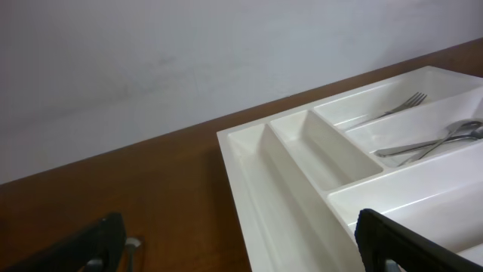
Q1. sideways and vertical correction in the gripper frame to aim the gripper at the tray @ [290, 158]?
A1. The sideways and vertical offset from the gripper's axis to the tray @ [290, 158] is 2.6 inches to the right and 4.1 inches down.

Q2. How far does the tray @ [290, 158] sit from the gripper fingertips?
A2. Around 9.9 inches to the tray @ [290, 158].

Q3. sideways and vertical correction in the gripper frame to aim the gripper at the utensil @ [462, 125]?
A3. Move the gripper 13.2 inches to the right and 2.9 inches down.

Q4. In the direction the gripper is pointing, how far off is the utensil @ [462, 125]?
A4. That'd be 10.6 inches.

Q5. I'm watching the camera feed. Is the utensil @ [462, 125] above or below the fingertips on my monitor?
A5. In the image, the utensil @ [462, 125] is above the fingertips.

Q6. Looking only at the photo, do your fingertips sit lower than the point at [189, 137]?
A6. Yes.

